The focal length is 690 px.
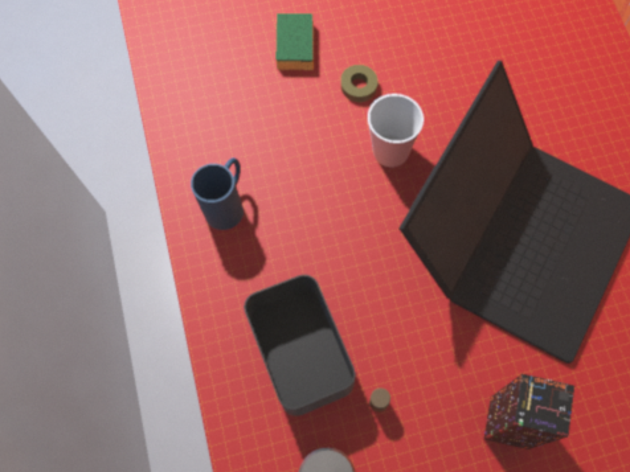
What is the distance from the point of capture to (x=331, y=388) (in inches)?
42.31

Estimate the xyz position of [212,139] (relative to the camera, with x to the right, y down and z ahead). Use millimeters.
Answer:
(-178, -169, 1249)

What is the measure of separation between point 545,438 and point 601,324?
0.293 metres

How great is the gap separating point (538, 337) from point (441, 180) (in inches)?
12.13

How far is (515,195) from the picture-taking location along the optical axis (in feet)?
3.863

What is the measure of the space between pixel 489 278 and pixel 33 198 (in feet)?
3.371

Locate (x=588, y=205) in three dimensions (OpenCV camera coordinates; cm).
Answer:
(47.6, -5.4, 116.6)

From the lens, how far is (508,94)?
1112mm

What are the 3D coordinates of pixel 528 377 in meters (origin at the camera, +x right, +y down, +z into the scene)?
(0.279, 0.185, 0.871)

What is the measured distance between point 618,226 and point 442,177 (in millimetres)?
364

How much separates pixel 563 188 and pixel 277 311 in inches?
21.23

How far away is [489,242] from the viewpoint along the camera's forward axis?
1146mm

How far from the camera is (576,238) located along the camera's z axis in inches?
45.03

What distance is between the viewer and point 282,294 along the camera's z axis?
111.0cm

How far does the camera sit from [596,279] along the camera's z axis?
1115 mm

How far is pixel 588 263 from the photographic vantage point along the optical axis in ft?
3.695

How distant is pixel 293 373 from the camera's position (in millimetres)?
1086
